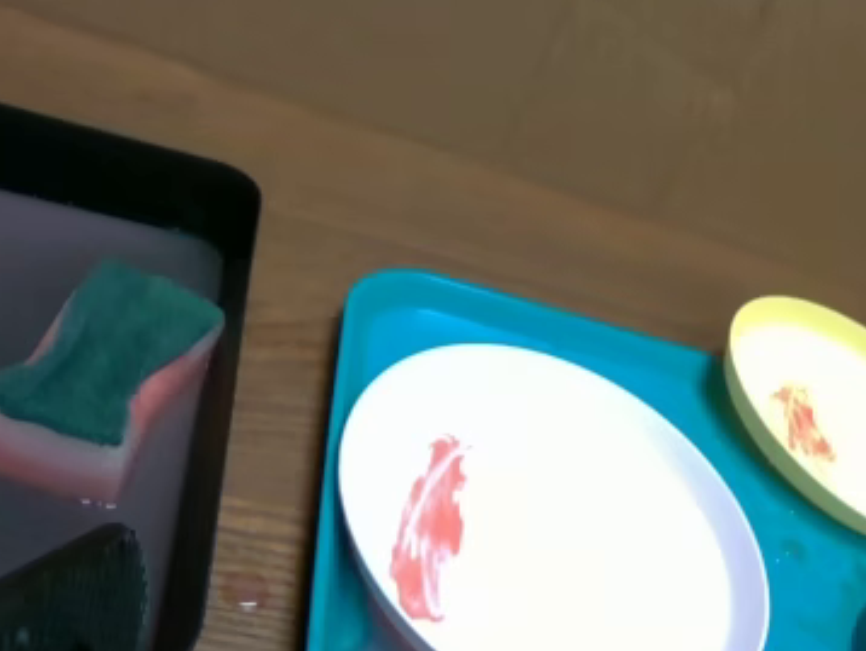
How far left or right of the fingertips is the turquoise tray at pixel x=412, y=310? -> 0.062 m to the left.
What's the left-right separation from the fingertips to the sponge? -> 0.149 m to the left.
Quick check: fingertips to the sponge, along the approach axis, how far? -> 0.130 m.
